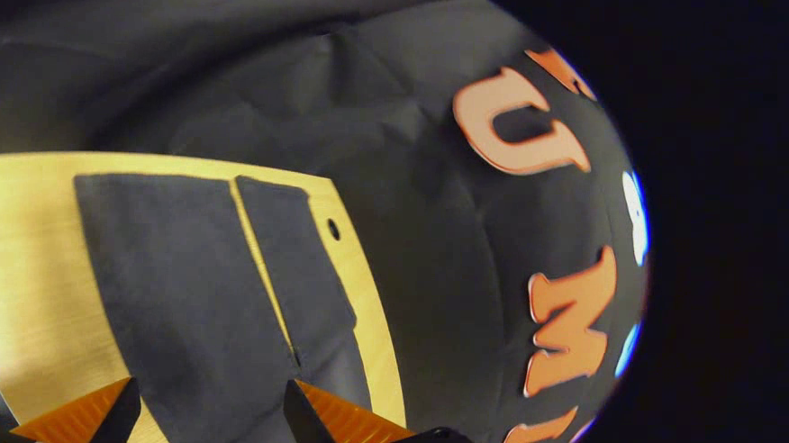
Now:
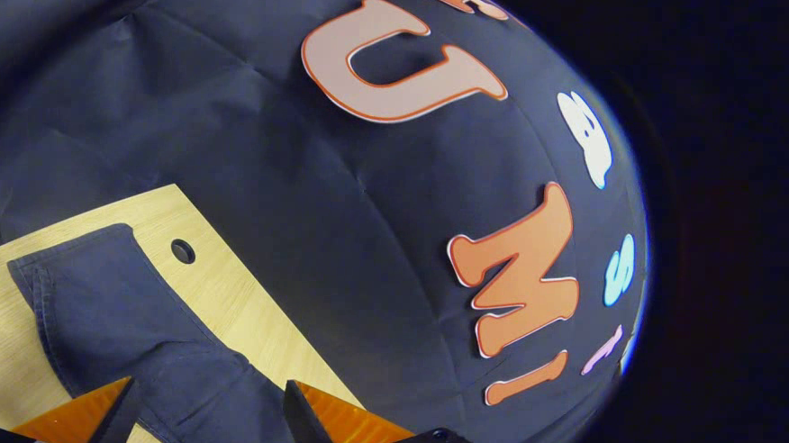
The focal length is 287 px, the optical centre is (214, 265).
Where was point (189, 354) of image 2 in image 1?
[331, 305]
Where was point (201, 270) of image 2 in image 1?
[342, 249]
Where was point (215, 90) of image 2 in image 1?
[387, 114]
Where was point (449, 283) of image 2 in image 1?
[523, 314]
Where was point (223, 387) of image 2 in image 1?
[343, 345]
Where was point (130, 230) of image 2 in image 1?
[305, 198]
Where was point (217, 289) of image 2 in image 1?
[349, 269]
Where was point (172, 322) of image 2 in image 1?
[317, 276]
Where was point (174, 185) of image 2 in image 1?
[329, 180]
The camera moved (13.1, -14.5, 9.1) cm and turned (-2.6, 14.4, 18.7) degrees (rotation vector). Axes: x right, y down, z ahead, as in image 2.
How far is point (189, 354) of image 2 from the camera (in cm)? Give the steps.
Same point in image 1: (331, 305)
Lens distortion: too large to triangulate
Depth ≈ 41.8 cm
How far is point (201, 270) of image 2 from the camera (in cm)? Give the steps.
Same point in image 1: (342, 249)
Lens distortion: too large to triangulate
Depth ≈ 58.7 cm
